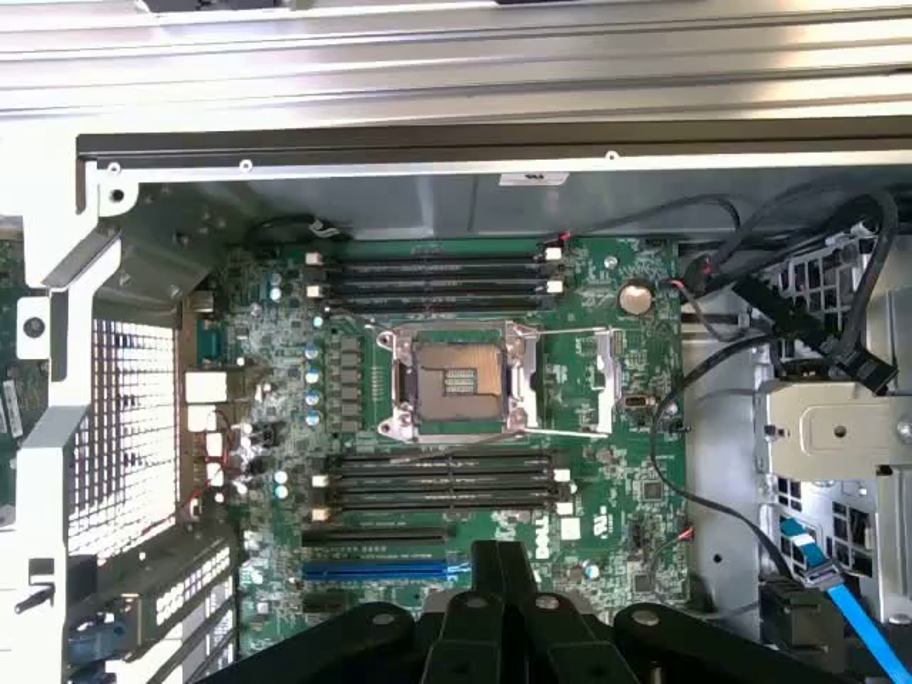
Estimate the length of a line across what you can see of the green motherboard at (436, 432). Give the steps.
True span ≈ 26.0 cm
Endpoints: (242, 451), (651, 413)
Span in pixels = √((651 − 242)² + (451 − 413)²) = 411 px
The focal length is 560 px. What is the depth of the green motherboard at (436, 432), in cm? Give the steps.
Distance = focal length × true span / span in pixels = 560 × 26.0 / 411 = 35.4 cm
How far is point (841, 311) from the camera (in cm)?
30.0
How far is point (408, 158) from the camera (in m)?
0.21
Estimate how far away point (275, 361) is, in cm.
35.9
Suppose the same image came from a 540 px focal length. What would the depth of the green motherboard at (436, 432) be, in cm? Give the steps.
Distance = focal length × true span / span in pixels = 540 × 26.0 / 411 = 34.2 cm
